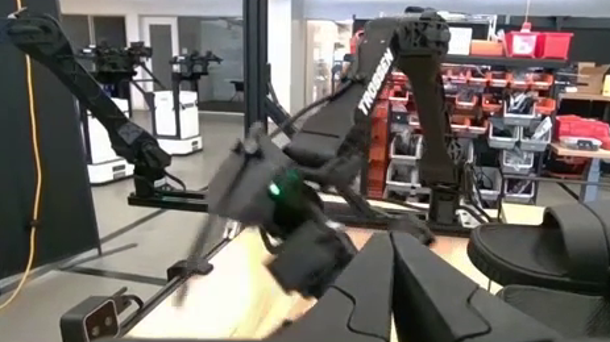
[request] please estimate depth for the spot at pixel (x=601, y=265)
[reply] From where the picture was taken, the spot at pixel (x=601, y=265) is about 22.2cm away.
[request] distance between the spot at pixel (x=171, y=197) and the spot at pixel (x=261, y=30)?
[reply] Going straight from the spot at pixel (x=171, y=197) to the spot at pixel (x=261, y=30) covers 37.7cm.
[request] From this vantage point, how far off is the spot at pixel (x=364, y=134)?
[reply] The camera is separated from the spot at pixel (x=364, y=134) by 45.6cm.
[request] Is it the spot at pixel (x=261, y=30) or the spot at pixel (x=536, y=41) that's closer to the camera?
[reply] Comparing the spot at pixel (x=261, y=30) with the spot at pixel (x=536, y=41), the nearer to the camera is the spot at pixel (x=261, y=30).
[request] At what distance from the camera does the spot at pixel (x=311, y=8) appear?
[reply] The estimated depth of the spot at pixel (x=311, y=8) from the camera is 455.7cm.
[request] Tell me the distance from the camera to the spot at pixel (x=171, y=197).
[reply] Seen from the camera, the spot at pixel (x=171, y=197) lies at a depth of 88.4cm.
